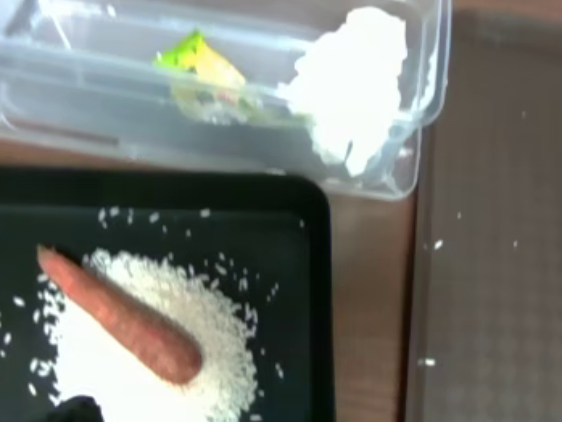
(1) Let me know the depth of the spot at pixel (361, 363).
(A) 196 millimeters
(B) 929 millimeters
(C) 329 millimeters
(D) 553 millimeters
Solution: C
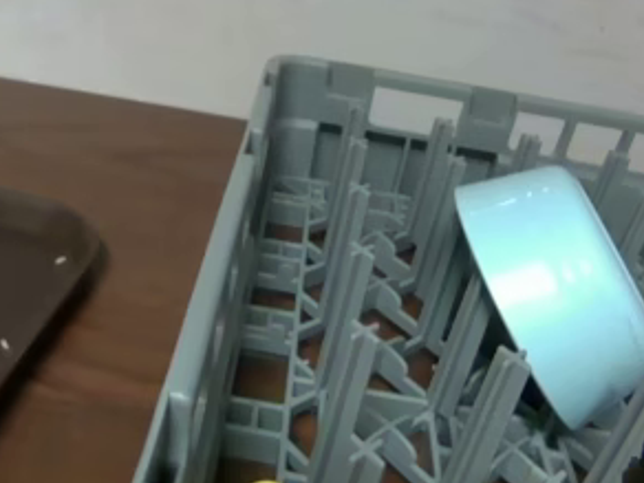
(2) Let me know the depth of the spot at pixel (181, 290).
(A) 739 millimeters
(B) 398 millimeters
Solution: B
